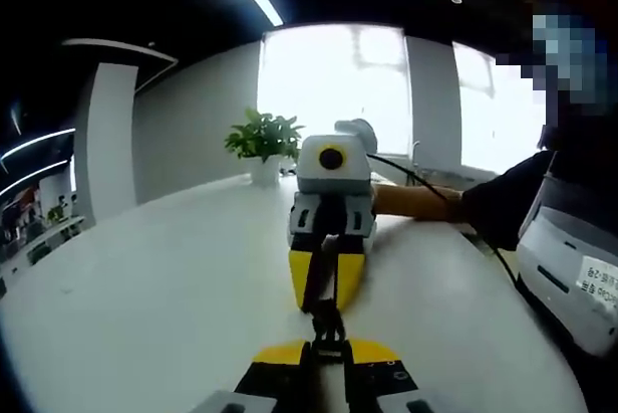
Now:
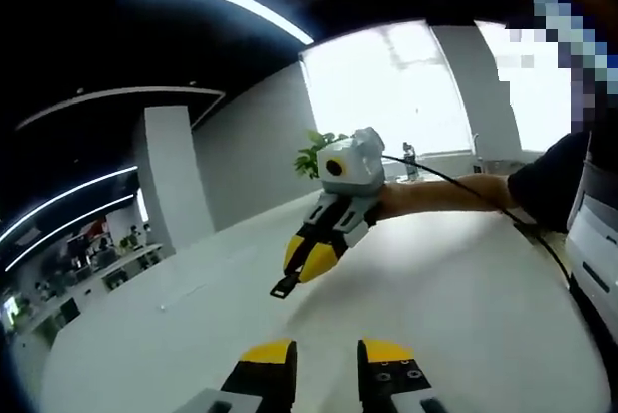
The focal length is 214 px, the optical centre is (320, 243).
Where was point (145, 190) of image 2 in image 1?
[78, 156]
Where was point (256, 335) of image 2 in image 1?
[150, 329]
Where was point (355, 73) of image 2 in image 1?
[312, 63]
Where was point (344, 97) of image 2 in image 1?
[293, 84]
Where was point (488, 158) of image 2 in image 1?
[424, 165]
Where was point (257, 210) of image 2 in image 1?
[182, 188]
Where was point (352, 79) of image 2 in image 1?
[307, 68]
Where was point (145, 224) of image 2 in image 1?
[73, 194]
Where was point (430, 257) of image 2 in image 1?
hidden
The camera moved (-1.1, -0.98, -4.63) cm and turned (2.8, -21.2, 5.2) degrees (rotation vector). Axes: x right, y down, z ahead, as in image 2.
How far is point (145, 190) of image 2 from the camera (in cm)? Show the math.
In image 1: (78, 156)
Lens distortion: too large to triangulate
Estimated depth ≈ 206.5 cm
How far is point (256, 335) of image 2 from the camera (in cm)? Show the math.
In image 1: (150, 329)
Lens distortion: too large to triangulate
Estimated depth ≈ 20.8 cm
